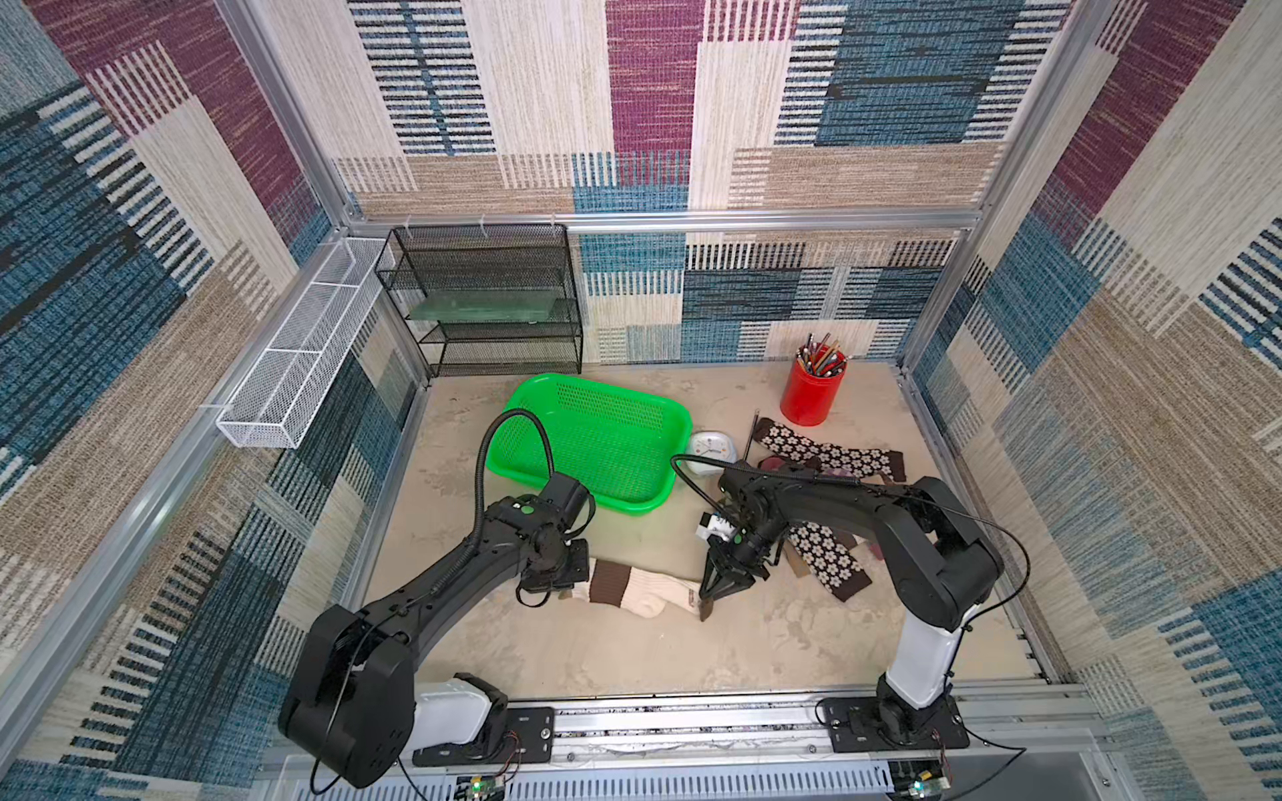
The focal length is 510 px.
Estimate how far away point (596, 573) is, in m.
0.857
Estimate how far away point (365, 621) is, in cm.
44.2
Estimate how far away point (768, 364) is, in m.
1.268
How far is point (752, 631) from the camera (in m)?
0.844
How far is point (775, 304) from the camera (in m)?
1.147
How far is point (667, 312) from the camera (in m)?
1.158
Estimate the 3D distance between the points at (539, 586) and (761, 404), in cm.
66.0
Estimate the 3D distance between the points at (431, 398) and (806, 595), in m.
0.911
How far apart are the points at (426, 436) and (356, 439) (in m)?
0.147
